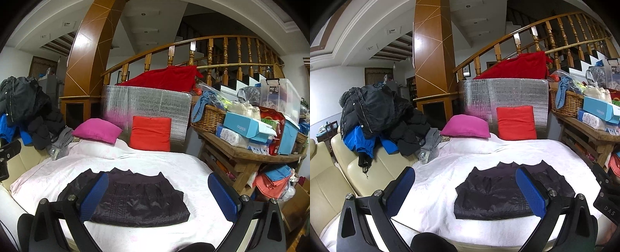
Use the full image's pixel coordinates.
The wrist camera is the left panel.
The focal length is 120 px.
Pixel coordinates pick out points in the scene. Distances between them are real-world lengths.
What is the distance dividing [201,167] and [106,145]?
739mm

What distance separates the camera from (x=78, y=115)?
103.9cm

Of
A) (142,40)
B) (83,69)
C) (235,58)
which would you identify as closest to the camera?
(83,69)

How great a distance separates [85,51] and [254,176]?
76.45 inches

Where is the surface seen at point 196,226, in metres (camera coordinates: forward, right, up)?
(0.354, 0.154, -0.358)

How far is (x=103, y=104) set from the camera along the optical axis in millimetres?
1207

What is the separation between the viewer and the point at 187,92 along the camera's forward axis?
3.821 feet

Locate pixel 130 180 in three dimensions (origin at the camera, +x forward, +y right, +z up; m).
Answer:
(0.560, -0.130, -0.219)

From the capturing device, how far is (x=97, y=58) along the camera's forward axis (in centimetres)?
95.4

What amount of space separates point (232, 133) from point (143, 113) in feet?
2.981

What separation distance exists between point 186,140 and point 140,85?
0.810 meters

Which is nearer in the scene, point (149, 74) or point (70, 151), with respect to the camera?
point (70, 151)

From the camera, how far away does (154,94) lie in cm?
118.2

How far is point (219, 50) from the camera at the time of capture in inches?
88.82

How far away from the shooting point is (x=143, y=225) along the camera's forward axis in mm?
319

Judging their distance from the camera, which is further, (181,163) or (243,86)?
(243,86)

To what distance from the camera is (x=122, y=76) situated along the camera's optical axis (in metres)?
1.184
